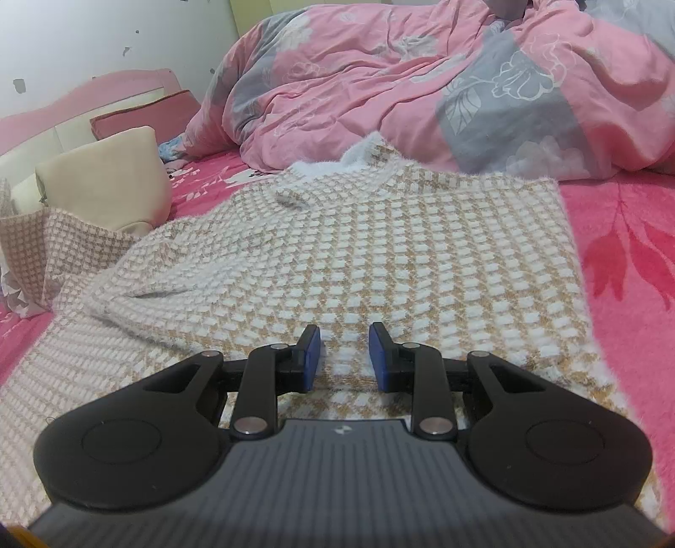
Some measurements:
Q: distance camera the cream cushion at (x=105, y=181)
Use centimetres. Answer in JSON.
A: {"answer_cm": 38.6}
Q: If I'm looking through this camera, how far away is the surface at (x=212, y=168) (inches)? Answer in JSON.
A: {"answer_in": 31.1}
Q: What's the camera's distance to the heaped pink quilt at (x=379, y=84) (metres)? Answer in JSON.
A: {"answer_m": 0.461}
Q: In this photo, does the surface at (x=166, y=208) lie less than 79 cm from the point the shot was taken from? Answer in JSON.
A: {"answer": true}
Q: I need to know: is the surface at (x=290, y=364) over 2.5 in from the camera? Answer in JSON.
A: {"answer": true}
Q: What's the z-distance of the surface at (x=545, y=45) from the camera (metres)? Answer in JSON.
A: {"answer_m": 0.234}
